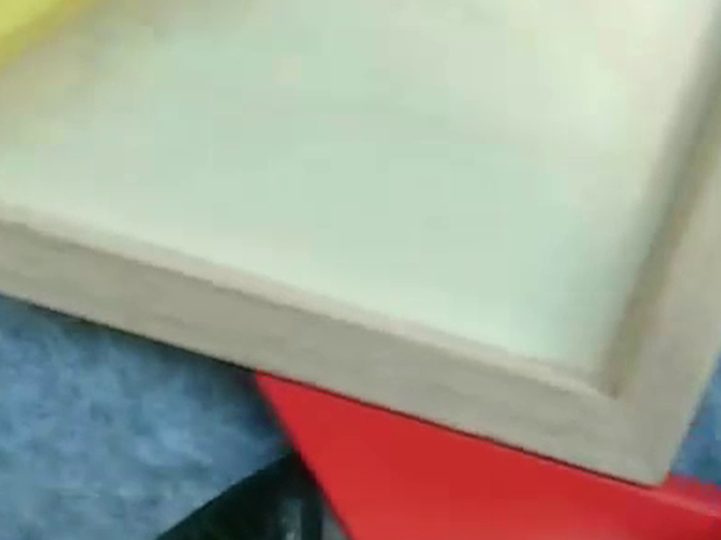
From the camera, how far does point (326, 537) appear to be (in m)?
0.117

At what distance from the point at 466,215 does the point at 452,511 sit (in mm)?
37

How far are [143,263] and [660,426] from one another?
2.59 inches

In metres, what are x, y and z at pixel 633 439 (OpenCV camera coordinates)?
(0.034, 0.021, 0.101)

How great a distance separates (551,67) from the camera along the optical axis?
0.098 m

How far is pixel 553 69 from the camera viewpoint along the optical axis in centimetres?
9.8

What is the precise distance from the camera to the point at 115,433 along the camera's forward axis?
0.378 feet

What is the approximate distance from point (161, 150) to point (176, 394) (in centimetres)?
3.4

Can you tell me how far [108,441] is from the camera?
11.6cm

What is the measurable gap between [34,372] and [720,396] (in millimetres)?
92

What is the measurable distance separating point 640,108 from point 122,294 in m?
0.065

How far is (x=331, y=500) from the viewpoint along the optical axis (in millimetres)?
104

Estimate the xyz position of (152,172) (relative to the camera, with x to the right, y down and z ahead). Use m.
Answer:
(-0.025, -0.011, 0.101)

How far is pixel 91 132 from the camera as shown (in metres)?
0.100

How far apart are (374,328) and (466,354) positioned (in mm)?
12

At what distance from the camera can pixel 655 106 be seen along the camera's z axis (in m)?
0.098

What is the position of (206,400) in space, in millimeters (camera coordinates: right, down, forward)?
(-21, 18, 114)

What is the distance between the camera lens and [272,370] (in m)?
0.103
